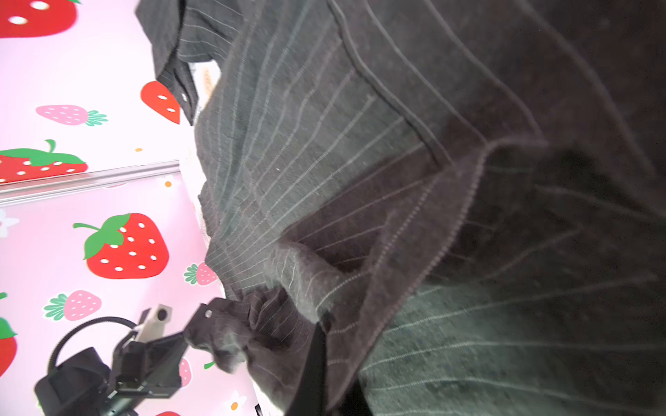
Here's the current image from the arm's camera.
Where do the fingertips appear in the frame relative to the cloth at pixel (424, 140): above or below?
In the frame, the fingertips are below the cloth at pixel (424, 140).
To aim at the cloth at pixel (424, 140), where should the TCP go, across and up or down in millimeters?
About 33 mm right and 70 mm up.
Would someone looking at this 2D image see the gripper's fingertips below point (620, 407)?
No.
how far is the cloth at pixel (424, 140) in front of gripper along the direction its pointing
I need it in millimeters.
I'd say 15 mm.
